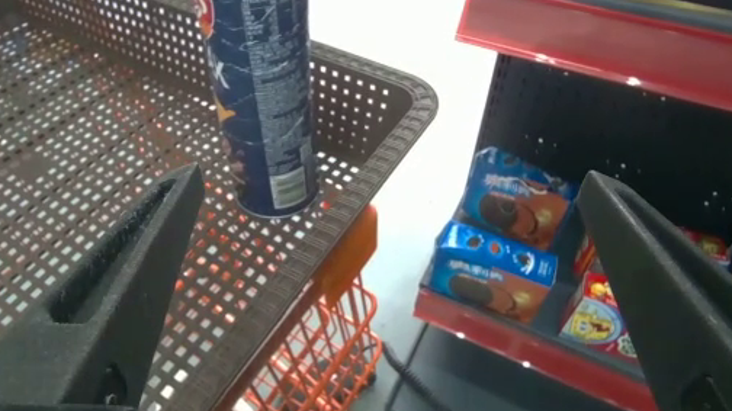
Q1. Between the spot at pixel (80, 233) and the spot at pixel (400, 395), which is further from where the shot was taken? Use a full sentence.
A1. Of the spot at pixel (400, 395) and the spot at pixel (80, 233), the camera is farther from the spot at pixel (400, 395).

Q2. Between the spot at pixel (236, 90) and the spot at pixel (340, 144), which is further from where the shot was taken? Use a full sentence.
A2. Of the spot at pixel (340, 144) and the spot at pixel (236, 90), the camera is farther from the spot at pixel (340, 144).

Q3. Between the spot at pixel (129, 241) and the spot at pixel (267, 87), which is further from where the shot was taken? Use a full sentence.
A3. Of the spot at pixel (267, 87) and the spot at pixel (129, 241), the camera is farther from the spot at pixel (267, 87).

